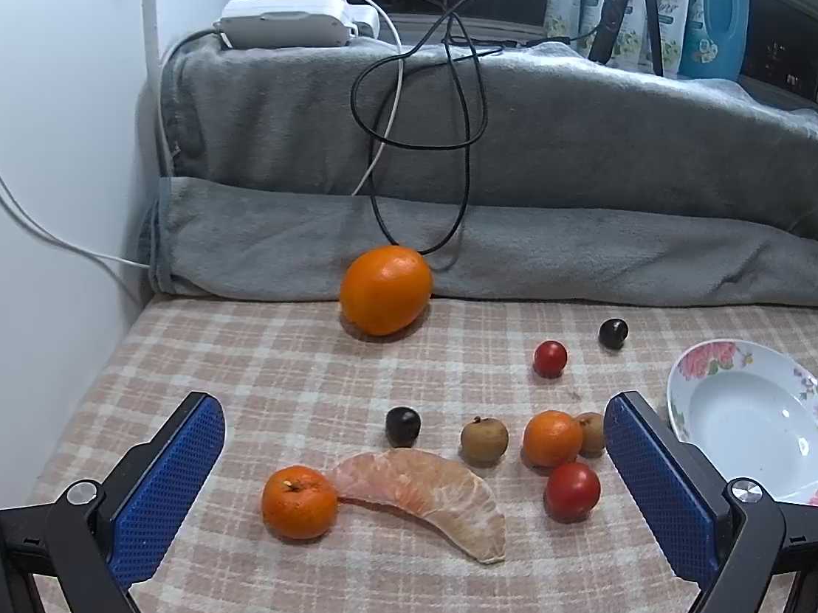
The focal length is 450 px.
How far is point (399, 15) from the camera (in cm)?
102.4
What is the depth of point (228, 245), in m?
0.377
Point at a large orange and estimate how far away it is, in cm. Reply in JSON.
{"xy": [387, 281], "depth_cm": 33.3}
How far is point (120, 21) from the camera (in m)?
0.288
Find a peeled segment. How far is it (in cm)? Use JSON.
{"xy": [429, 487], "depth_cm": 22.1}
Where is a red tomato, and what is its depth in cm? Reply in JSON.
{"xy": [572, 487], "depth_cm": 21.5}
